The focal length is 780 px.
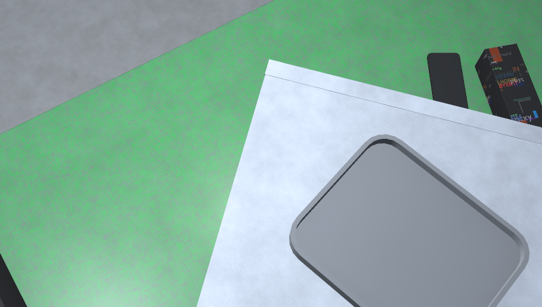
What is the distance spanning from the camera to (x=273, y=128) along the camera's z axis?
2.394 feet

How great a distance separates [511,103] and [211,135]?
0.58 meters

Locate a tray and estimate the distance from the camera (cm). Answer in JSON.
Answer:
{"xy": [406, 235], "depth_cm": 69.2}

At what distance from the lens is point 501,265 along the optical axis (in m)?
0.69

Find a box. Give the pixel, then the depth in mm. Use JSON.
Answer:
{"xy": [509, 85], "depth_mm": 1511}

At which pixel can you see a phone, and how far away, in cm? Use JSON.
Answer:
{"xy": [447, 78], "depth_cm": 157.9}

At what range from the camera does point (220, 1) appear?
7.741 ft

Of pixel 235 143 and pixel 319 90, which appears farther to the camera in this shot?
pixel 235 143

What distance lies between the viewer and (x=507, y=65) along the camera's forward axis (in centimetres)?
152.8

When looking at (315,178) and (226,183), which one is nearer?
(315,178)

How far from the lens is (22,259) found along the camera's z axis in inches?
54.73

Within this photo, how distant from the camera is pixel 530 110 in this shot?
4.891 feet

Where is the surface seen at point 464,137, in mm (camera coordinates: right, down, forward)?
(184, -15, 737)

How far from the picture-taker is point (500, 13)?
1660mm

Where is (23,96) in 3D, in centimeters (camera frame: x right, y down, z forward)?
(-70.0, -16.2, 219.6)

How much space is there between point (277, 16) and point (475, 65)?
0.42 metres

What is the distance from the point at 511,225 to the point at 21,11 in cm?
193.9

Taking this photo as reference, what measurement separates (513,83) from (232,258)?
100.3 centimetres

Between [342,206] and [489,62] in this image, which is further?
[489,62]

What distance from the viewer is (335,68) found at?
62.35 inches
